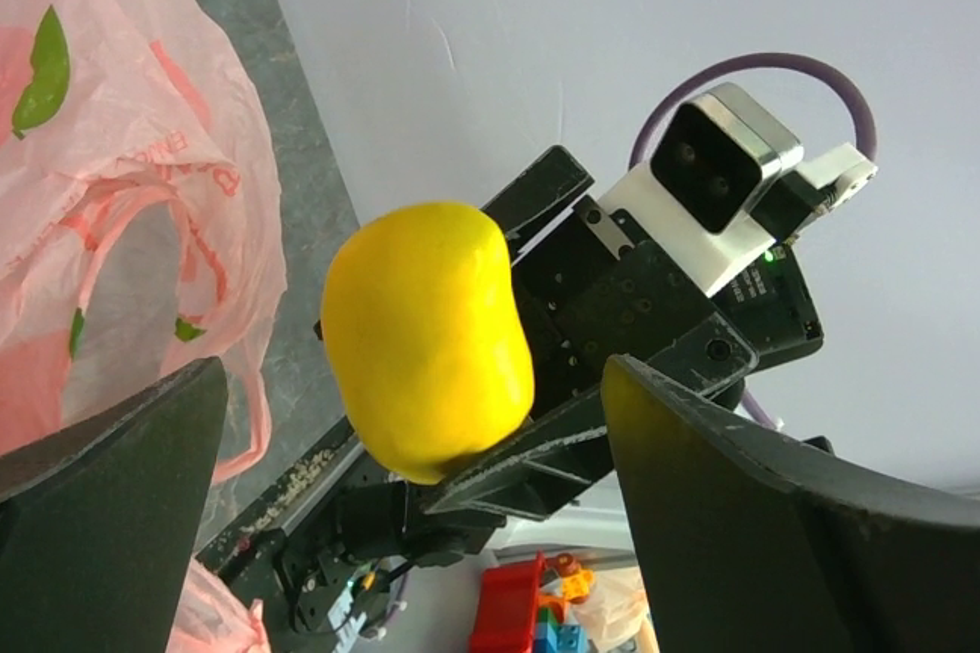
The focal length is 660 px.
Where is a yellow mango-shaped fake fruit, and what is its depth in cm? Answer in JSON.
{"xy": [422, 328], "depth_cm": 17.7}
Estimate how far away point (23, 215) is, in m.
0.223
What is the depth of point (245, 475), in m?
0.499
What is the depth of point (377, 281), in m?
0.179
